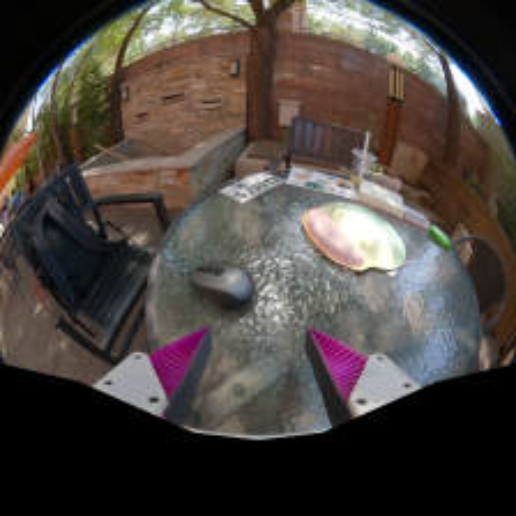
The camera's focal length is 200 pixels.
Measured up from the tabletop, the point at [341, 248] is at 2.1cm.
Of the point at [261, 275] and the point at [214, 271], the point at [261, 275] is lower.
